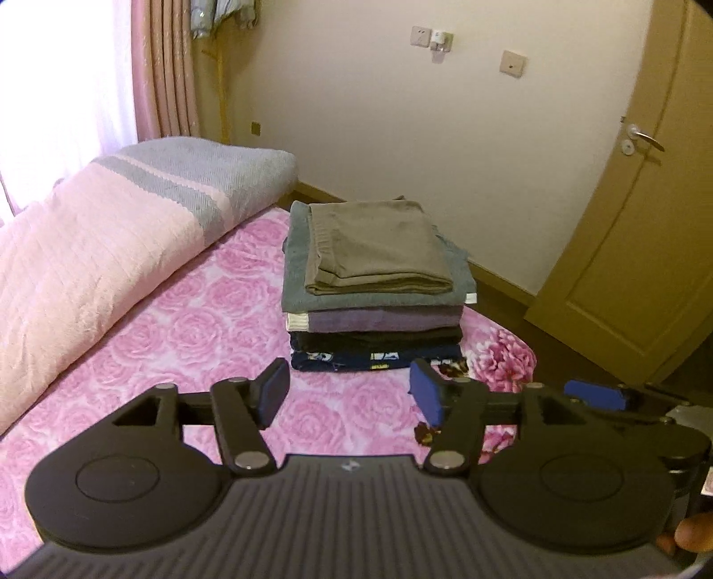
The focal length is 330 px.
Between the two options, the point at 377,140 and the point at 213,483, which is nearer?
the point at 213,483

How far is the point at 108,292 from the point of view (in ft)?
1.795

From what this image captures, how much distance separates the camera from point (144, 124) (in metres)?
1.106

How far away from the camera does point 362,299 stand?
48.9cm

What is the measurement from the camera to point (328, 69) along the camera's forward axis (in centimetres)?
117.5

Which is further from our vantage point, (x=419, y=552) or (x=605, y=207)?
(x=605, y=207)

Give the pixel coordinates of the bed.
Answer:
(187, 356)

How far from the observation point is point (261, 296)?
0.701 m

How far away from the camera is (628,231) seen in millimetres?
841

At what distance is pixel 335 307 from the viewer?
0.492 metres

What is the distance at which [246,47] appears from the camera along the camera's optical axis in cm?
125.3

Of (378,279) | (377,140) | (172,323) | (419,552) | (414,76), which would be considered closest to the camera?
(419,552)

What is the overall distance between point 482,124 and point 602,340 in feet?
3.134

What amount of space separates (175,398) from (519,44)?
1.253m

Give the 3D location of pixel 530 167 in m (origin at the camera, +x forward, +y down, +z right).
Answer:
(1.007, -0.445, 0.635)

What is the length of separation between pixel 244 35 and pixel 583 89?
4.744 ft

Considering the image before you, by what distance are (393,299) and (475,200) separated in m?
0.899

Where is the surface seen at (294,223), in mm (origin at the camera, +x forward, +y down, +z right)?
(539, -116, -89)
